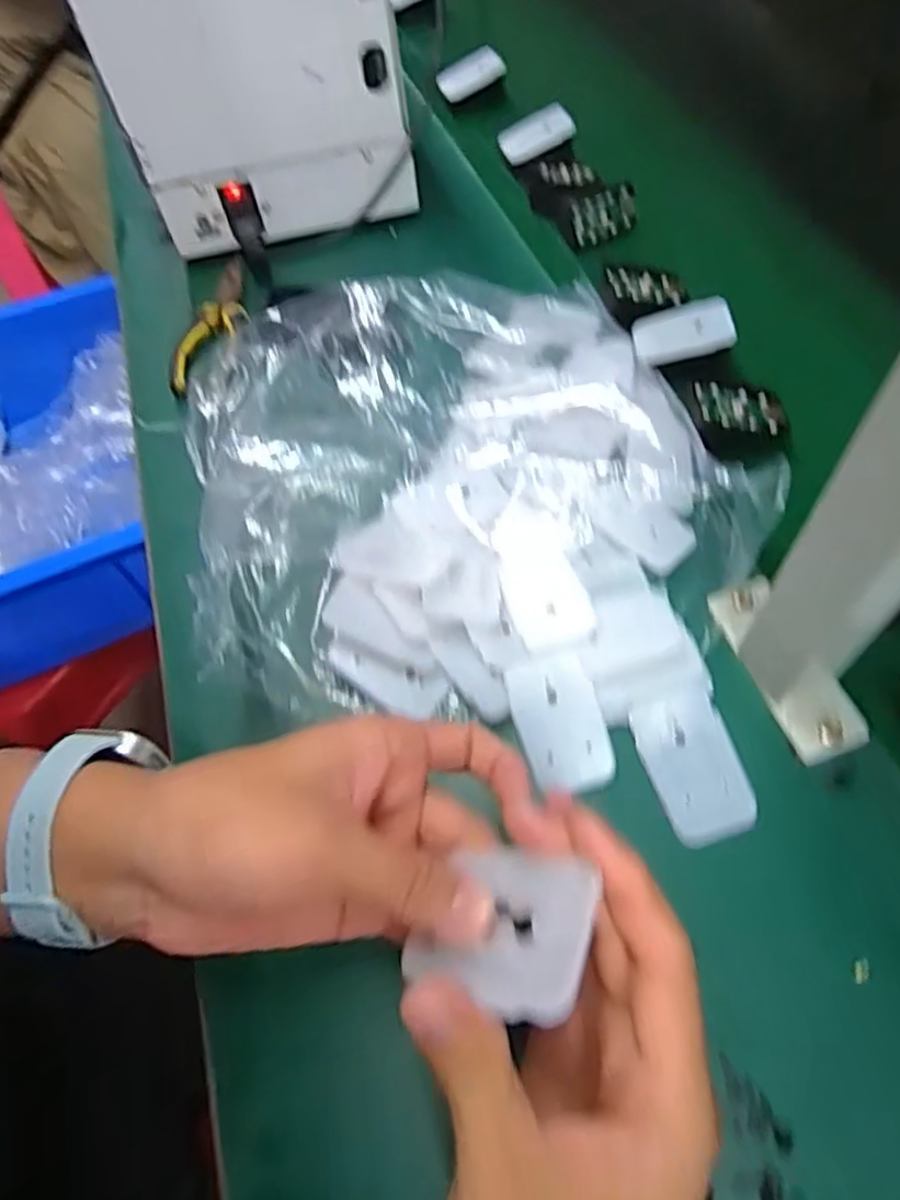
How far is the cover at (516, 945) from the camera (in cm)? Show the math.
Edges: (404, 945), (580, 988)
Real size ≈ 5.5 cm
Size in the image = √((580 − 404)² + (988 − 945)²) = 181 px
Focal length ≈ 730 px
Distance from the camera = focal length × real size / size in the image = 730 × 5.5 / 181 = 22.2 cm
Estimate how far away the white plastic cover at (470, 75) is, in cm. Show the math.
Edges: (441, 94), (502, 57)
Real size ≈ 7.6 cm
Size in the image = √((502 − 441)² + (94 − 57)²) = 71 px
Distance from the camera = focal length × real size / size in the image = 730 × 7.6 / 71 = 78.1 cm
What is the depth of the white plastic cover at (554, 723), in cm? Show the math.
Edges: (538, 658), (583, 793)
Real size ≈ 7.4 cm
Size in the image = √((583 − 538)² + (793 − 658)²) = 142 px
Distance from the camera = focal length × real size / size in the image = 730 × 7.4 / 142 = 38.0 cm
